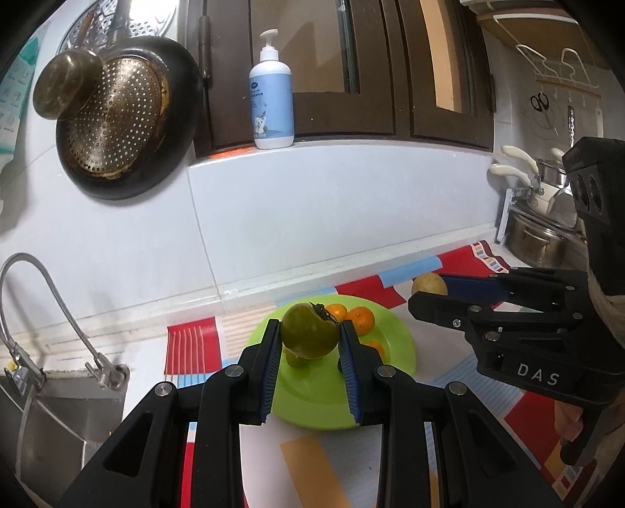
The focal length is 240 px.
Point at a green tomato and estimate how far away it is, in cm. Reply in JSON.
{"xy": [309, 330], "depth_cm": 10.7}
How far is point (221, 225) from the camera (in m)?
0.314
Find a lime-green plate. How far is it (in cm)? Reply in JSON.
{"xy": [313, 406], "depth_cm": 22.6}
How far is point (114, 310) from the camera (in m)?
0.306
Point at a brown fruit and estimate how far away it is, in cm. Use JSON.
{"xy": [429, 285], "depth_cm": 13.8}
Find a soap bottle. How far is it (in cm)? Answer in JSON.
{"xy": [272, 98], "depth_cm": 25.7}
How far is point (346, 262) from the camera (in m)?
0.409
